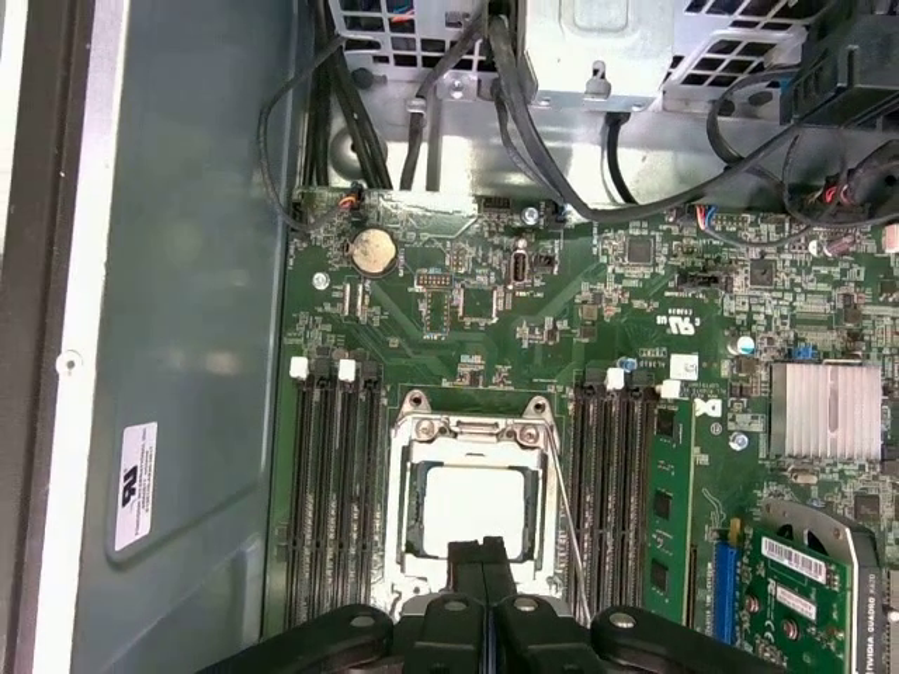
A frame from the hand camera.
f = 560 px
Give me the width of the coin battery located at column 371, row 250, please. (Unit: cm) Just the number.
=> 2.1
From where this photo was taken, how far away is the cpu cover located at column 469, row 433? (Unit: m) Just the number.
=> 0.246
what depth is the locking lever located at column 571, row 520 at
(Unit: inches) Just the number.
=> 9.6
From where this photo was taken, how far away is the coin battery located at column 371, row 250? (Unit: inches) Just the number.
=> 9.9
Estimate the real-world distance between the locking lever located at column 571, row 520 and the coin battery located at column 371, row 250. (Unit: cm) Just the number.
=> 14.8
